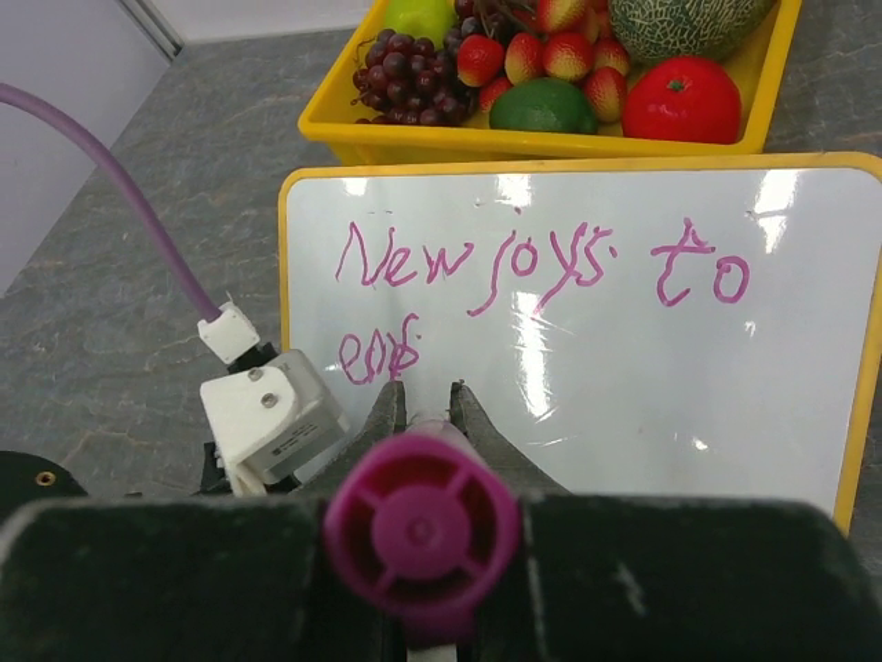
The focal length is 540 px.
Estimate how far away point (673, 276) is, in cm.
23.7
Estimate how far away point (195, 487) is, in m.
0.415
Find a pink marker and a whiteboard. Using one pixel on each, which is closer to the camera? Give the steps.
Pink marker: pixel (421, 531), depth: about 5.0 cm
Whiteboard: pixel (656, 327), depth: about 24.2 cm
Comparison: 5.0 < 24.2
Closer to the camera: pink marker
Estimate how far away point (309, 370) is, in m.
0.215
